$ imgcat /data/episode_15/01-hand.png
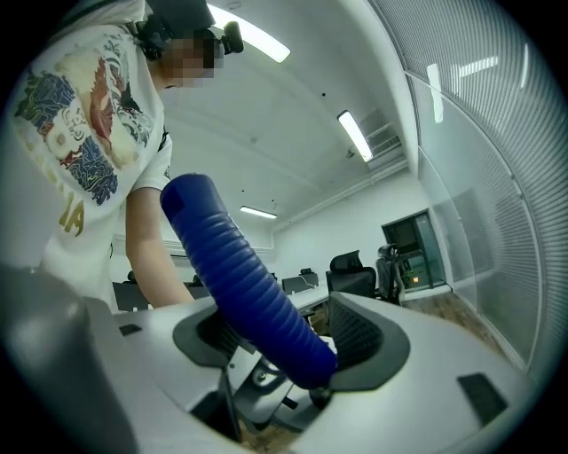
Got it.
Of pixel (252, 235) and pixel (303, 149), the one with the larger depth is pixel (252, 235).
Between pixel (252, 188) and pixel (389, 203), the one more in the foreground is pixel (389, 203).
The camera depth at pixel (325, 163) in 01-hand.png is 3.23 m.
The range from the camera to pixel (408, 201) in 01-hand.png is 2.50 m.
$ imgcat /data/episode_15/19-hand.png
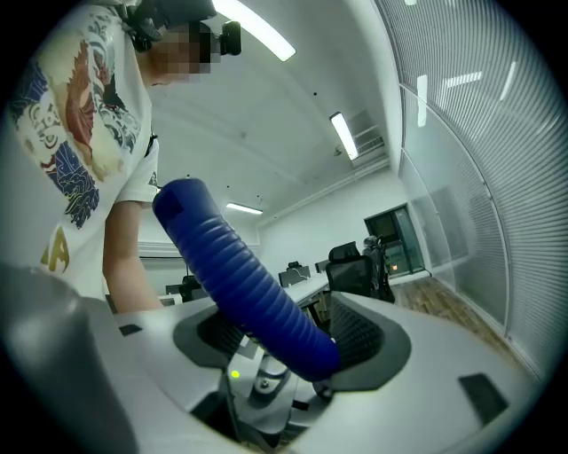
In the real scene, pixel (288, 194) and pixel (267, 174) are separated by 1.26 m, point to point.
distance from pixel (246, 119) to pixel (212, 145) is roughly 0.90 m
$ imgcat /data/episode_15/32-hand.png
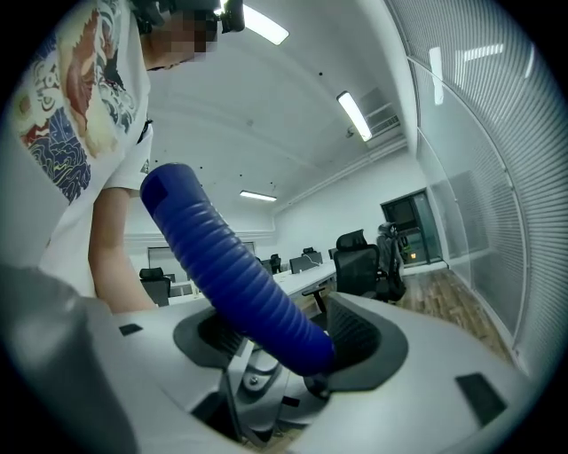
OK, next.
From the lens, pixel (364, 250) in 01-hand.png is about 3.16 m away.
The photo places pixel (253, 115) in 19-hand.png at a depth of 2.01 m.
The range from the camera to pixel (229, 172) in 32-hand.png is 3.41 m.
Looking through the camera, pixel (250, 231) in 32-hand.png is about 5.05 m away.
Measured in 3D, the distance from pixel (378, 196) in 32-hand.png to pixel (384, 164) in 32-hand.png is 0.86 m.
